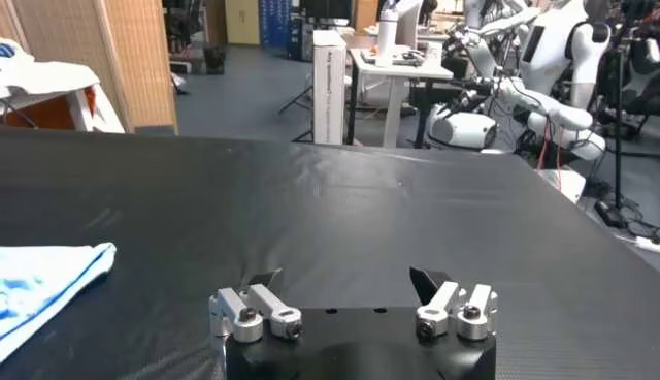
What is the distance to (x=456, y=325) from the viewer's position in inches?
5.91

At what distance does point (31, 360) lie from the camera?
0.24 metres

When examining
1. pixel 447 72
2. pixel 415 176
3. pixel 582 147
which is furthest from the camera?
pixel 582 147

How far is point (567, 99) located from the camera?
1.50 m

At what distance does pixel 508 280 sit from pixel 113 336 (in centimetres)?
35.8

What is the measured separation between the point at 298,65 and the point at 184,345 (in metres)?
5.69

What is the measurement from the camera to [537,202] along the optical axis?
1.558 ft

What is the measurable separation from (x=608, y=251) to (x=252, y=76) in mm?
4807

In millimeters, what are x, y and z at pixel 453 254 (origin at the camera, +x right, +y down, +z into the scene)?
(132, 64, 370)

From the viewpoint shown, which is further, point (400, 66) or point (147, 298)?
point (400, 66)

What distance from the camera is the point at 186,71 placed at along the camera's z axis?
15.117 ft

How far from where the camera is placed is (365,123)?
317.9 cm

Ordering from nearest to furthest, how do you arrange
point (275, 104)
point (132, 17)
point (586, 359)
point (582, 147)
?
point (586, 359) < point (582, 147) < point (132, 17) < point (275, 104)

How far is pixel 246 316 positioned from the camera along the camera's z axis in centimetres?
14.9

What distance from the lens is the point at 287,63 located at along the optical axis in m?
5.60

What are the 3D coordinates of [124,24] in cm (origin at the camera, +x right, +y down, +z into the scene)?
(-124.4, -102.3, 201.4)

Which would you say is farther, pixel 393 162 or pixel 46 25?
pixel 46 25

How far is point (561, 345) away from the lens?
276 mm

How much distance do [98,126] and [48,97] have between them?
0.695 feet

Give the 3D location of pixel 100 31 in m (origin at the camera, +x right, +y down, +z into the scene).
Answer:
(-1.281, -0.906, 1.861)

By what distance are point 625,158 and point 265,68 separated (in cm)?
442.8

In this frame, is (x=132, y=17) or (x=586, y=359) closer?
(x=586, y=359)

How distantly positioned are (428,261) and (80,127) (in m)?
1.27
